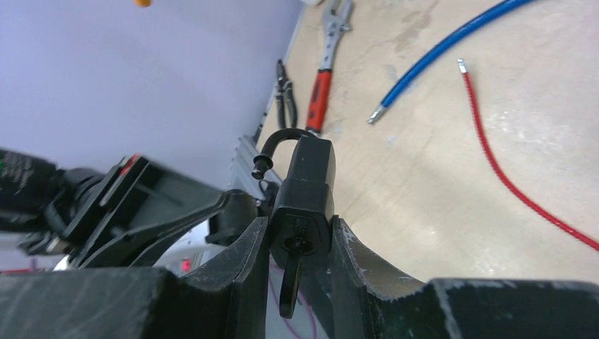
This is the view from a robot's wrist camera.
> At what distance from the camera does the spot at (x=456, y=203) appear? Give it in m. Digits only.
0.328
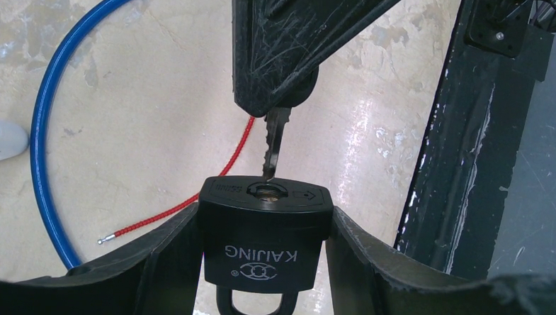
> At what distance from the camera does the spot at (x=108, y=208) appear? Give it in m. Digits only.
0.312
